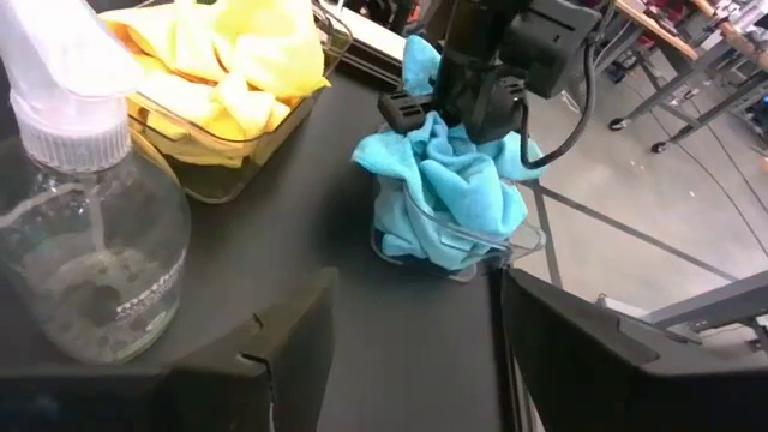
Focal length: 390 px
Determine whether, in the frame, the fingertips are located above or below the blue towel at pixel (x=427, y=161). Below.
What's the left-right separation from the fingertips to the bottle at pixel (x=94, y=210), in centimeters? Left by 13.3 cm.
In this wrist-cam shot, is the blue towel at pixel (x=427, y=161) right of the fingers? Yes.
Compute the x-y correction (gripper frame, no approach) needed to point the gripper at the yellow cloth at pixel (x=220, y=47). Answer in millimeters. Left by 152 mm, then up by 76 mm.
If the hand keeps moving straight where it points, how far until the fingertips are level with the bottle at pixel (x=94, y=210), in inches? 2.2 in.
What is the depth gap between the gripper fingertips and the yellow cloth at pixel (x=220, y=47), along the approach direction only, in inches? 10.4 in.
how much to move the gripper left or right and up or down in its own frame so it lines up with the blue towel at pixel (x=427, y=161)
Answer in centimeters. Right by 2.9 cm, then down by 2.5 cm.
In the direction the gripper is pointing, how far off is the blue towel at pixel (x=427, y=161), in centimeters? 27.4 cm.
